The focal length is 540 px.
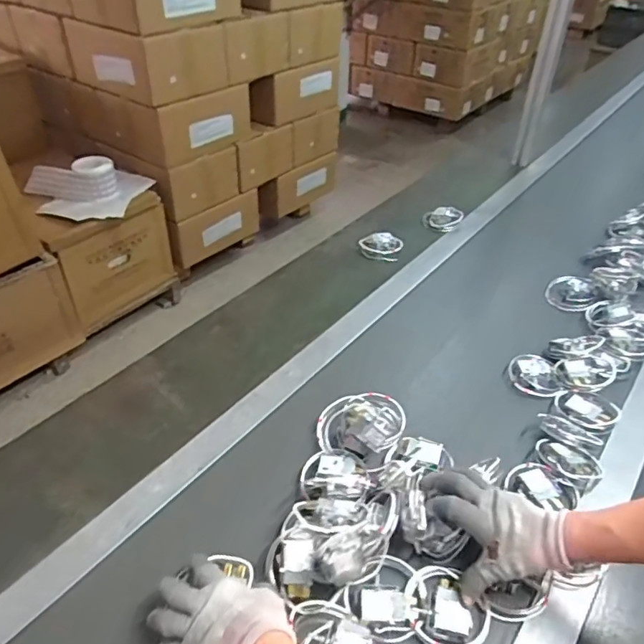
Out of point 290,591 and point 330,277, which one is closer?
point 290,591

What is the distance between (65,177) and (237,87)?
2.354ft

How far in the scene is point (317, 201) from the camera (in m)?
2.73

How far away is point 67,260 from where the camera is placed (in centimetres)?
173.9

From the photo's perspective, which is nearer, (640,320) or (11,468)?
(11,468)

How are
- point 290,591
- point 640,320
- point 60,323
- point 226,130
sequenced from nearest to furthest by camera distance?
point 290,591 → point 640,320 → point 60,323 → point 226,130

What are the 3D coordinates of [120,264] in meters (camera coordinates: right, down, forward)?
(-0.718, -0.198, 1.927)

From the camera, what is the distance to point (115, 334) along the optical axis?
77.46 inches

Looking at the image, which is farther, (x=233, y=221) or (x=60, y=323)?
(x=233, y=221)

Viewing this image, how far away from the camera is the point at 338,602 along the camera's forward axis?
20.66 inches

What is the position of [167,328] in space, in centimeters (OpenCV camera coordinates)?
(-62.1, 3.0, 215.5)

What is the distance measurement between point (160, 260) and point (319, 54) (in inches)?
49.07

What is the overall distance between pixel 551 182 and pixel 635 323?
2.379 ft

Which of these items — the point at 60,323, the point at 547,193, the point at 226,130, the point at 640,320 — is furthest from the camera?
the point at 226,130

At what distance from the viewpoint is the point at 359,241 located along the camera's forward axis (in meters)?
1.11

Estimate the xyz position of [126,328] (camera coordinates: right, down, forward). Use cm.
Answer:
(-73.1, 2.8, 200.6)

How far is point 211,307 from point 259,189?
552mm

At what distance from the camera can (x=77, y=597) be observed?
509mm

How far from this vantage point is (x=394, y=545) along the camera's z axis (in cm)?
57.4

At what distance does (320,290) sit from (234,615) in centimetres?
61.6

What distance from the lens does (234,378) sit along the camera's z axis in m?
0.81

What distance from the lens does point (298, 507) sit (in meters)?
0.58

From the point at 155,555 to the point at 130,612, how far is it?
0.06 m
